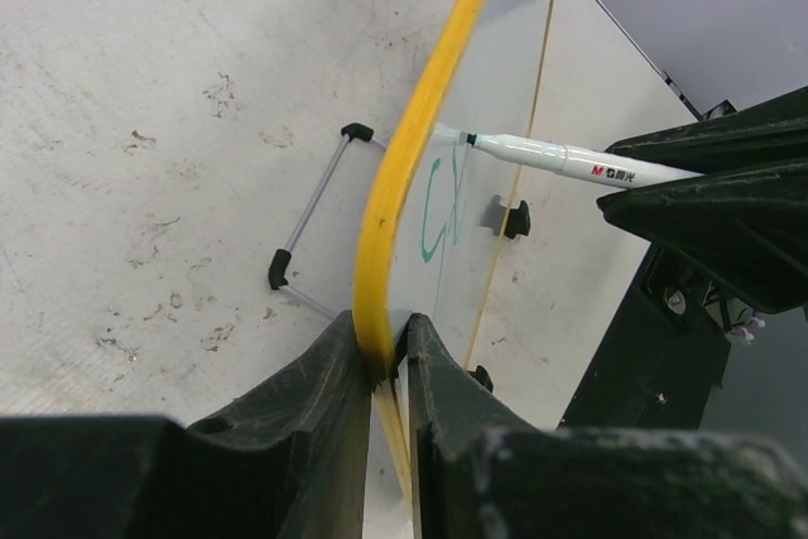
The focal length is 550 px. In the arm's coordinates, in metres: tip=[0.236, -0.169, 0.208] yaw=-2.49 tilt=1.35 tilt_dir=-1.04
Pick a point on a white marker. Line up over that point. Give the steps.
White marker: at (599, 167)
Spot straight below the gripper: (386, 323)
Offset right in the picture ≈ 0.060 m
Offset up in the picture ≈ 0.055 m
Picture right, in the arm's axes = (cos(yaw), sin(yaw)) = (cos(-2.49), sin(-2.49)) = (-0.795, -0.606)
Picture up, in the arm's axes = (-sin(yaw), cos(yaw)) = (0.606, -0.795)
Move = offset right × picture right + offset up × picture up = 0.060 × (-0.795, -0.606) + 0.055 × (0.606, -0.795) = (-0.014, -0.080) m
Target = tip + move = (0.236, -0.169) + (-0.014, -0.080) = (0.222, -0.249) m
Distance to move = √((-0.014)² + (-0.080)²) = 0.081 m
Lined up already (within 0.02 m)? 0.081 ≥ 0.02, so no
